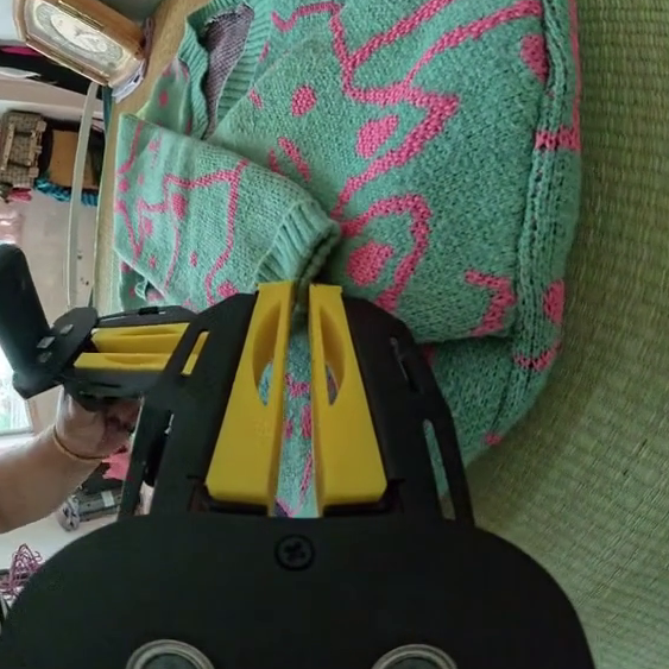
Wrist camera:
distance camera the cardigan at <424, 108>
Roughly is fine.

11 cm

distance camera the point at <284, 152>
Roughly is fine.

19 cm

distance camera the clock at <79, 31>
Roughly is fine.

36 cm

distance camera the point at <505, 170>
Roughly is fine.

10 cm

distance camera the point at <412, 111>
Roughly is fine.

12 cm

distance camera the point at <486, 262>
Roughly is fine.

11 cm

